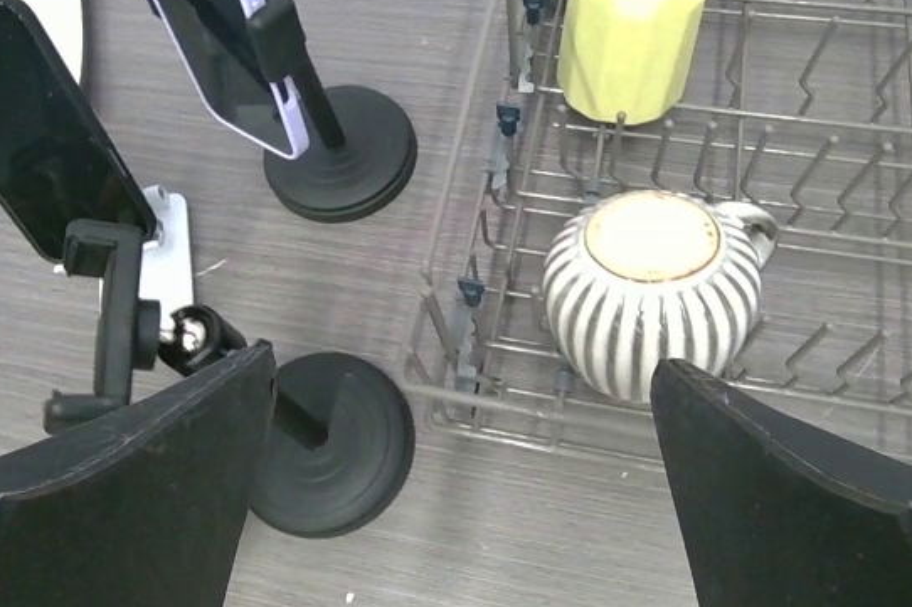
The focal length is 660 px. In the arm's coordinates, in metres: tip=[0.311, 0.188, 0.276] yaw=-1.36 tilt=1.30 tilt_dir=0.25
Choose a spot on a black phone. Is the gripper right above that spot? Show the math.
Black phone: at (10, 108)
Where the gripper would land: (515, 509)
Gap right in the image ≈ -0.261 m
Gap up in the image ≈ 0.191 m
Image right, in the arm's axes = (cos(yaw), sin(yaw)) = (cos(-1.36), sin(-1.36)) = (0.209, -0.978)
Image up, in the arm's axes = (-sin(yaw), cos(yaw)) = (0.978, 0.209)
Move = gap right × image right + gap up × image up = -0.261 × (0.209, -0.978) + 0.191 × (0.978, 0.209) = (0.132, 0.295) m
Goal = tip + move = (0.311, 0.188) + (0.132, 0.295) = (0.443, 0.483) m
Distance to move = √(0.132² + 0.295²) = 0.323 m
Lined up (within 0.02 m)? 0.323 ≥ 0.02, so no
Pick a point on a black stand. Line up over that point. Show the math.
Black stand: at (347, 175)
Where the gripper would land: (515, 509)
Gap right in the image ≈ -0.111 m
Gap up in the image ≈ 0.220 m
Image right, in the arm's axes = (cos(yaw), sin(yaw)) = (cos(-1.36), sin(-1.36)) = (0.209, -0.978)
Image up, in the arm's axes = (-sin(yaw), cos(yaw)) = (0.978, 0.209)
Move = gap right × image right + gap up × image up = -0.111 × (0.209, -0.978) + 0.220 × (0.978, 0.209) = (0.192, 0.155) m
Goal = tip + move = (0.311, 0.188) + (0.192, 0.155) = (0.503, 0.343) m
Distance to move = √(0.192² + 0.155²) = 0.247 m
Lined up before the move (within 0.02 m)? 0.247 ≥ 0.02, so no
